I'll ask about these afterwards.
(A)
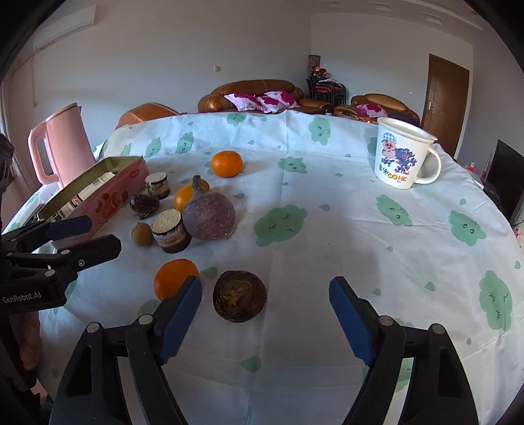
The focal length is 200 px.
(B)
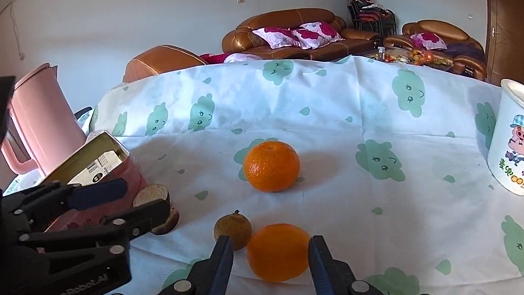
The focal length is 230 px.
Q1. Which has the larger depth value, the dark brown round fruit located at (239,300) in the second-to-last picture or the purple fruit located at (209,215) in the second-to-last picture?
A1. The purple fruit

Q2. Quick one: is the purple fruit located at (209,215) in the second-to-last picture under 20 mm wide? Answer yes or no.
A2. No

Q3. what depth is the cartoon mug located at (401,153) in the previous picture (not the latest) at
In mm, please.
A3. 225 mm

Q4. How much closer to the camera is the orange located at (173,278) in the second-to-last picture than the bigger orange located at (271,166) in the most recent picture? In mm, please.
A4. 51 mm

